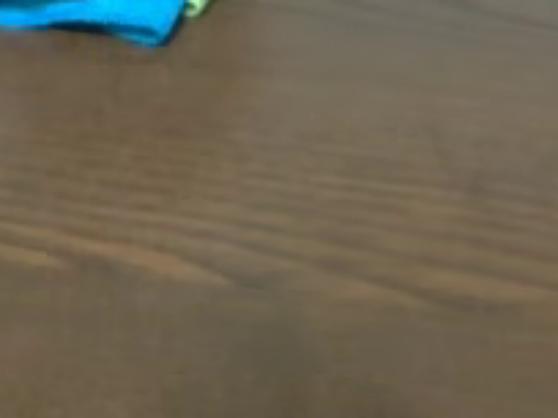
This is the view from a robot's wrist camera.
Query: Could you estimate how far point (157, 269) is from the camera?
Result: 0.335 m
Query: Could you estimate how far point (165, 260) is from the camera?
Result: 0.338 m
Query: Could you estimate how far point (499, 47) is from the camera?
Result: 0.471 m
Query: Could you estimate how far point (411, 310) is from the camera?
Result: 0.328 m
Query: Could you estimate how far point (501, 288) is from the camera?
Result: 0.340 m
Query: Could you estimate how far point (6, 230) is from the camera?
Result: 0.345 m
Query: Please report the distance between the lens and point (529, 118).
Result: 0.424 m
